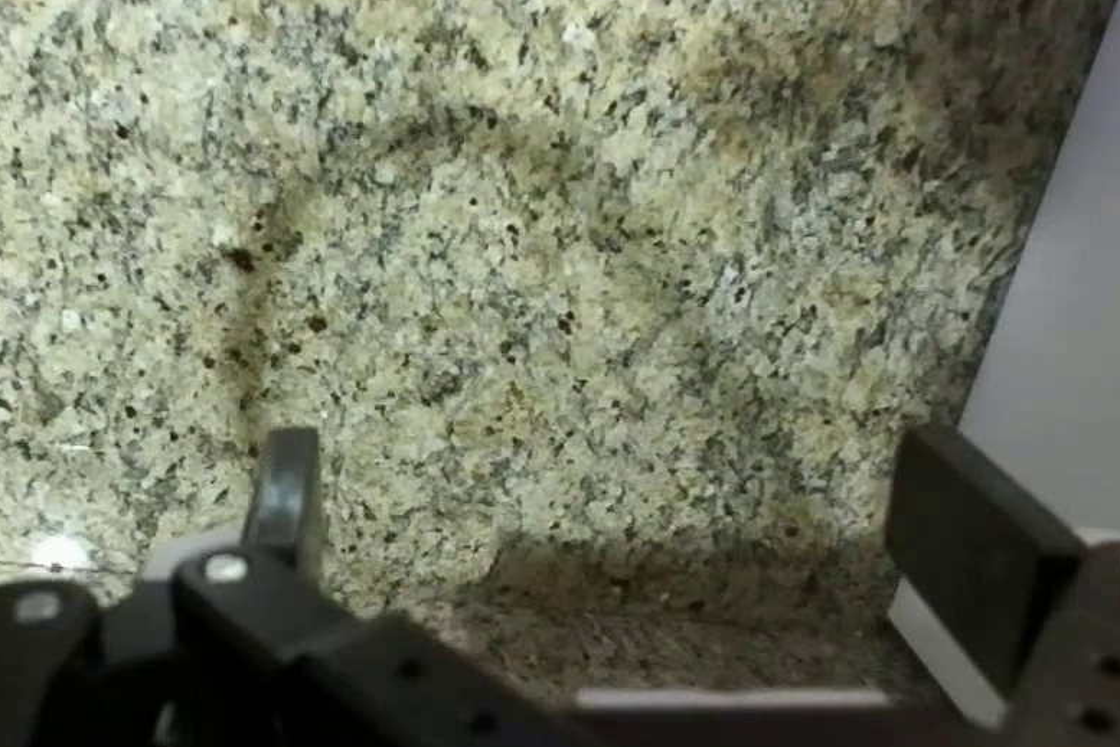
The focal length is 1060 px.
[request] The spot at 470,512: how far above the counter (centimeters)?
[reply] 0.0cm
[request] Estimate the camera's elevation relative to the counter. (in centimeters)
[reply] 42.3cm
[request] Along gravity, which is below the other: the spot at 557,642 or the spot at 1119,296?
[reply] The spot at 557,642
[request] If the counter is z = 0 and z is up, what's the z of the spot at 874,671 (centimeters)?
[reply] 3.0cm
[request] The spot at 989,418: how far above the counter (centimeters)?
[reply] 1.9cm
